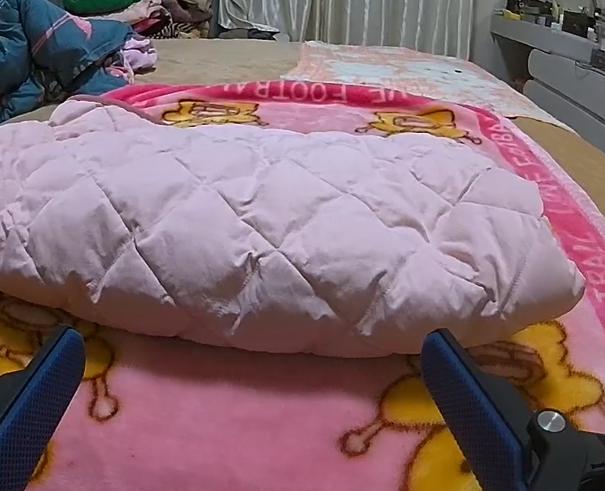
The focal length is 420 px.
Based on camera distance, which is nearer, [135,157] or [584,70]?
[135,157]

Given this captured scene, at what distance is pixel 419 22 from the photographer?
257.2cm

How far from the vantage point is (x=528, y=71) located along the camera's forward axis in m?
2.42

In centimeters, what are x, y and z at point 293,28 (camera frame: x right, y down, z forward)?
(-3.3, -149.1, 259.6)

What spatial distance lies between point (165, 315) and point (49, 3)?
1002 mm

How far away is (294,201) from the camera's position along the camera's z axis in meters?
0.29

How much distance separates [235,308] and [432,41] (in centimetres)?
297.2

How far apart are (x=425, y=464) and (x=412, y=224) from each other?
6.59 inches

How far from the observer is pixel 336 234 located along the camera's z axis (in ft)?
0.88

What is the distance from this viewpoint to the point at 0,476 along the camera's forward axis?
5.8 cm

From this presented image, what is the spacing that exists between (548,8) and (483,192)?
298.6cm

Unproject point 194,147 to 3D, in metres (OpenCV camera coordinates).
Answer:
(-0.093, -0.085, 0.346)

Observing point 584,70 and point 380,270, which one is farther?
point 584,70

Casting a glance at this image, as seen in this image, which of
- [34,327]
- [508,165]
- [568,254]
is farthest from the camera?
[508,165]

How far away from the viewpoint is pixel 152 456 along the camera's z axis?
0.753 ft

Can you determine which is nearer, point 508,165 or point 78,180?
point 78,180

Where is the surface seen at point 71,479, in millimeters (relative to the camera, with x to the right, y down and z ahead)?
(-142, 155, 207)

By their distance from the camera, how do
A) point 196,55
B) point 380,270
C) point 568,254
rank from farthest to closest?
point 196,55
point 568,254
point 380,270

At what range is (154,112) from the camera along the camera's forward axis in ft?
2.48

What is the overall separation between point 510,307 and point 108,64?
1148 mm

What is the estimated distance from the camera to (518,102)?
104.3cm

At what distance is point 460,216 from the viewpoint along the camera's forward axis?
295 mm

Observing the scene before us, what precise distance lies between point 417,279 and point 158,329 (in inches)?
6.93
